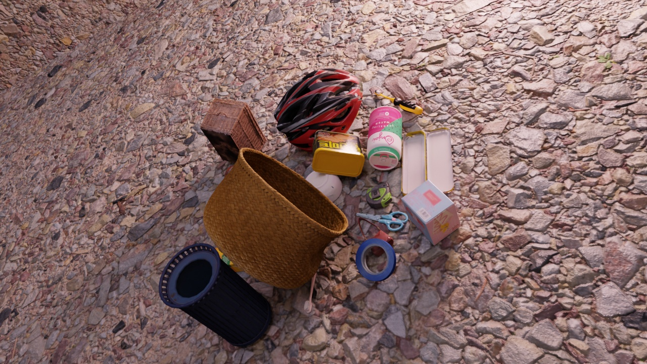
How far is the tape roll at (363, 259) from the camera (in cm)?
103.1
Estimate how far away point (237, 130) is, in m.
1.34
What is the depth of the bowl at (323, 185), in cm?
123.1
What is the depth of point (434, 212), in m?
0.99
